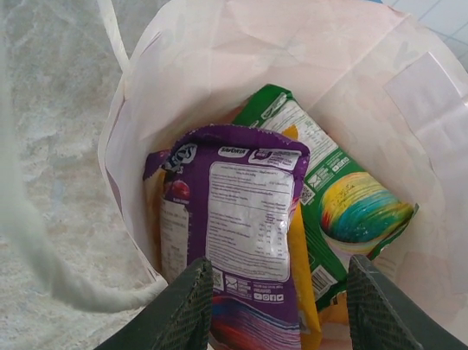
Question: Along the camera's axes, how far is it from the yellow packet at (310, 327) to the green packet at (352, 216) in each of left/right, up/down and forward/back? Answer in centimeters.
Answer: right 3.2 cm, up 6.8 cm, forward 2.1 cm

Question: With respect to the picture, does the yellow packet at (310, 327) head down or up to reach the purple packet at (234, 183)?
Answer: up

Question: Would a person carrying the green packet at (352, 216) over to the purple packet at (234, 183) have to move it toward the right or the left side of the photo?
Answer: left

